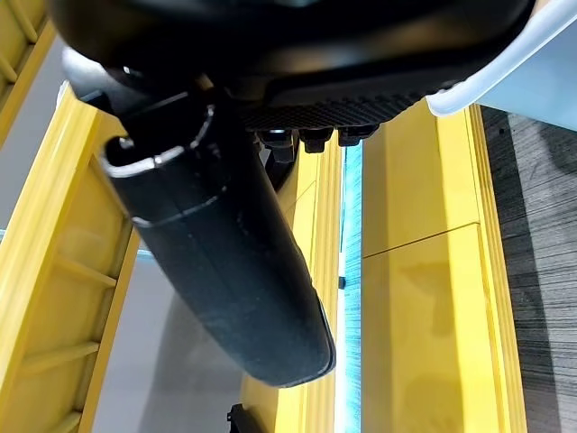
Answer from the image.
the point at (398, 48) z distance from camera	4.8 cm.
viewer distance to the point at (500, 309)	49.6 cm.
the point at (77, 398) distance from viewpoint	55.1 cm.
distance from the point at (572, 177) to the point at (542, 411)	50.4 cm.
